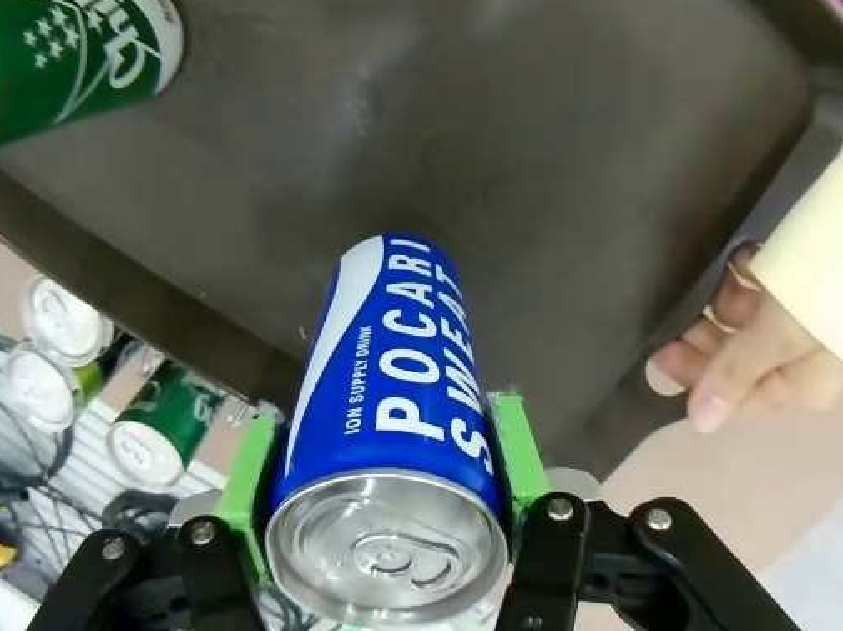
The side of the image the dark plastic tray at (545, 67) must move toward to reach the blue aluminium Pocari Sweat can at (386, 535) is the left.
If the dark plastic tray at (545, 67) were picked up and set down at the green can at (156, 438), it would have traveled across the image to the left.
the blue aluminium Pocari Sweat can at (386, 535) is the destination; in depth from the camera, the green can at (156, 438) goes closer
